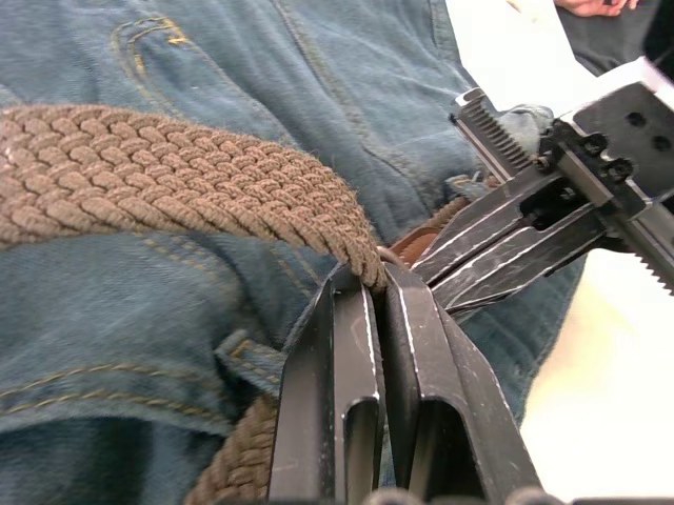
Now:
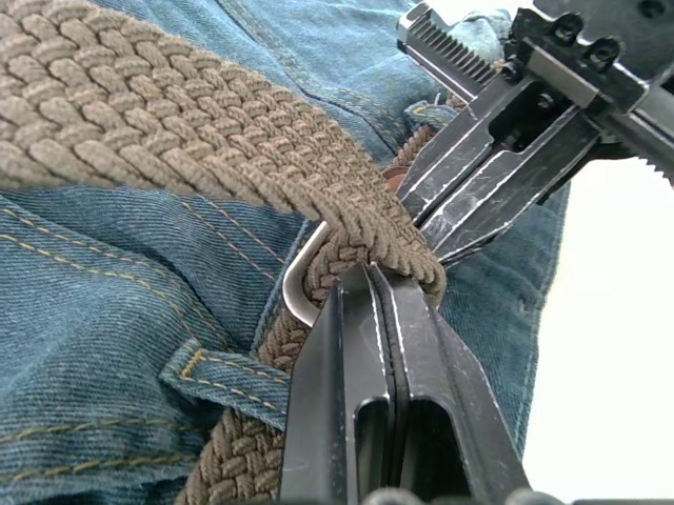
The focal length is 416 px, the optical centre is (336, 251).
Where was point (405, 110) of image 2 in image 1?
[446, 180]
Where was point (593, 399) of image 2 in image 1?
[567, 466]
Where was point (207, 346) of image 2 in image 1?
[252, 339]
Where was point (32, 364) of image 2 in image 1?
[123, 318]
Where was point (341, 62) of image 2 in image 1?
[398, 127]
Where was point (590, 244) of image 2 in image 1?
[589, 330]
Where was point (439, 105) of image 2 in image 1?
[477, 182]
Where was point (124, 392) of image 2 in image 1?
[190, 356]
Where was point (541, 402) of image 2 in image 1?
hidden
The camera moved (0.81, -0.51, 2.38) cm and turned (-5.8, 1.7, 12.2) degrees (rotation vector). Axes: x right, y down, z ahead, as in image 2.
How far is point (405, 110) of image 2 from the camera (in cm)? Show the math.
In image 1: (446, 180)
Lens distortion: small
Corrected for the turn = (446, 180) rotated by (5.8, -1.7, -12.2) degrees = (413, 116)
Parallax in x = 413 - 405 = 8 px, too small to triangulate
Depth by eye: about 18.2 cm
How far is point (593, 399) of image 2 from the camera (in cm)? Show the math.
In image 1: (567, 466)
Lens distortion: small
Corrected for the turn = (567, 466) rotated by (5.8, -1.7, -12.2) degrees = (576, 364)
Parallax in y = 364 - 399 = -35 px
Pixels from centre = 364 - 251 = 113 px
Depth = (focal length * move down - pixels from centre * move ahead) / parallax = (416 * (-0.51) - 113 * 2.38) / (-35) = (-212.16 - 268.94) / (-35) = -481.1 / (-35) = 13.7 cm
